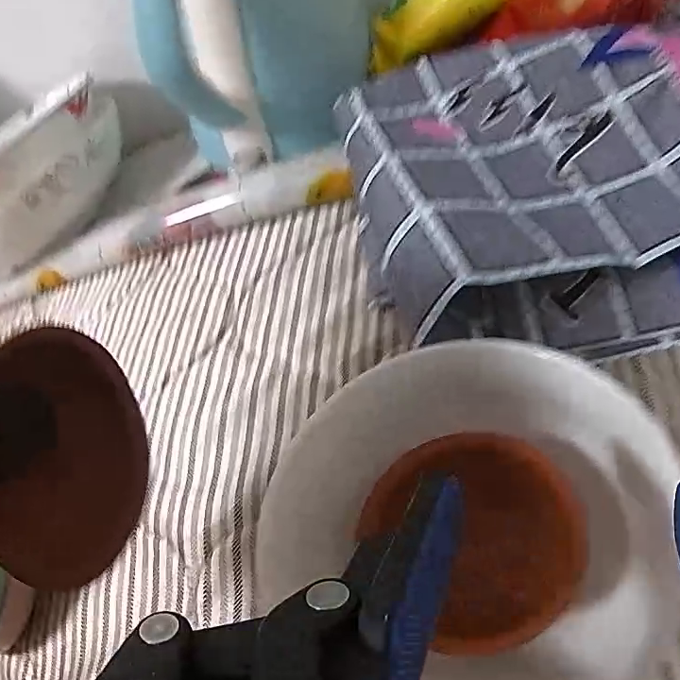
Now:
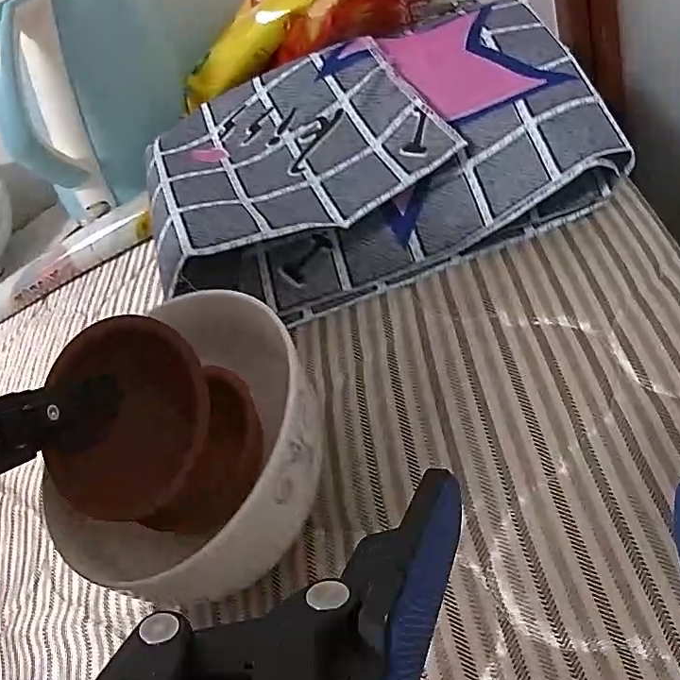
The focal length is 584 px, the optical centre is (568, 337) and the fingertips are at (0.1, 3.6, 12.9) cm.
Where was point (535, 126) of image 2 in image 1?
out of view
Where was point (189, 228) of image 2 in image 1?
[460, 239]
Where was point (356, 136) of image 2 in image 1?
[632, 149]
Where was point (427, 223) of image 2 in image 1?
out of view
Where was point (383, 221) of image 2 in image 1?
[671, 262]
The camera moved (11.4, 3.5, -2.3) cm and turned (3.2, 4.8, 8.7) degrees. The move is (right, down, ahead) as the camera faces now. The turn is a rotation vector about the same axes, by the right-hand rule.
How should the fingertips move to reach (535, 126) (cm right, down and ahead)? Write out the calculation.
Match in image 1: out of view, so can't triangulate
Estimated depth ~ 28.0 cm
Right of the camera ~ -1.6 cm
Down from the camera ~ -10.6 cm
Offset = (right, down, depth) - fingertips = (-1.6, -10.6, 28.0) - (0.1, 3.6, 12.9) = (-1.7, -14.2, 15.1) cm
Would the fingertips close on that exact spot? no
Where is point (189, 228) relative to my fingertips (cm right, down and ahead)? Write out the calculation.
Match in image 1: (460, 239)
Lens distortion: too large to triangulate
Estimated depth ~ 22.4 cm
Right of the camera ~ -17.4 cm
Down from the camera ~ -5.0 cm
Offset = (right, down, depth) - fingertips = (-17.4, -5.0, 22.4) - (0.1, 3.6, 12.9) = (-17.5, -8.6, 9.5) cm
Would the fingertips close on that exact spot? no
